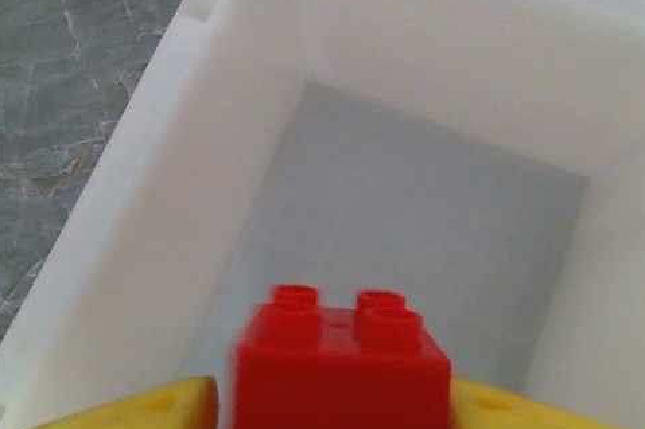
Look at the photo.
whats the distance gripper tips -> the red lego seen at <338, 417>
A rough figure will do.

Around 2 centimetres, I'd say.

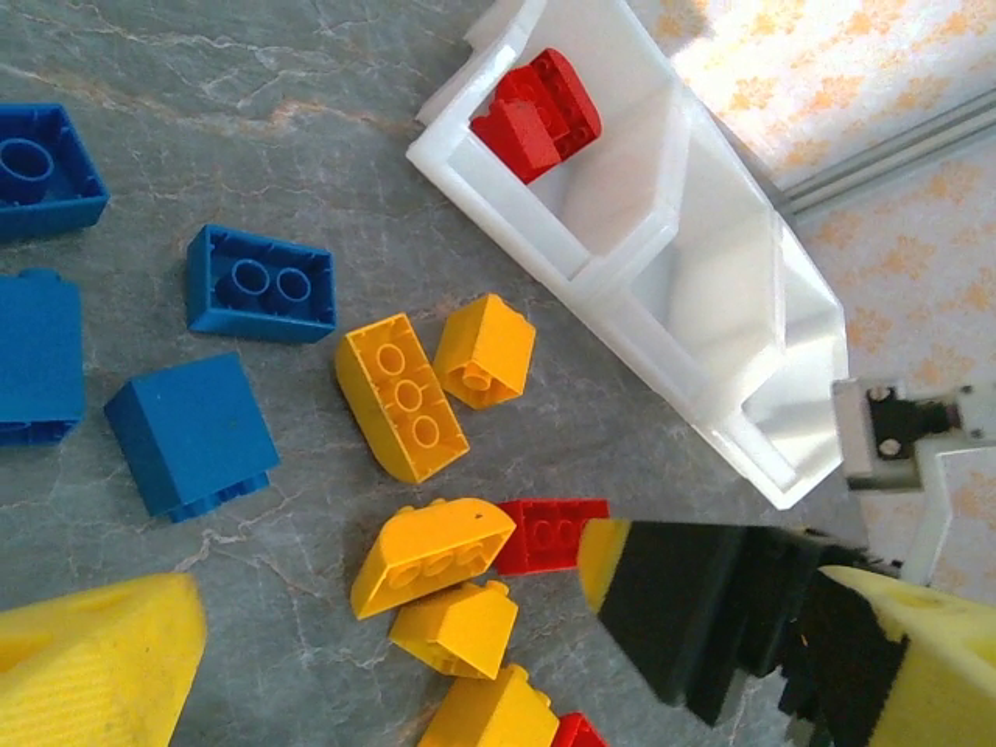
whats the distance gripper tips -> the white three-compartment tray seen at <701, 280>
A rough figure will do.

Around 41 centimetres, I'd say.

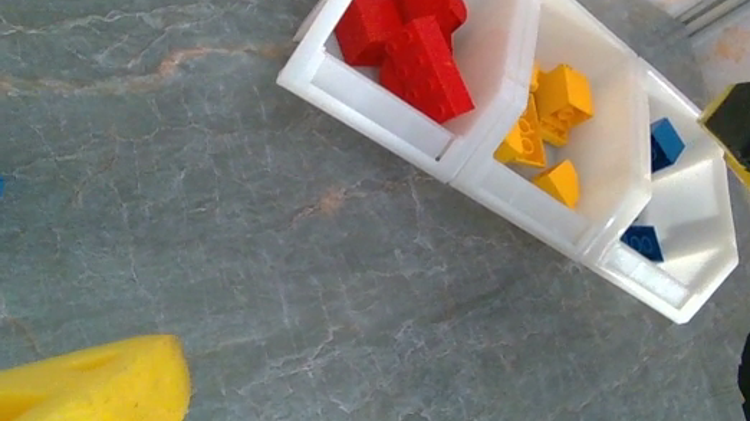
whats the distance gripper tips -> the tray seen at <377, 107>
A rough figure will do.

Around 24 centimetres, I'd say.

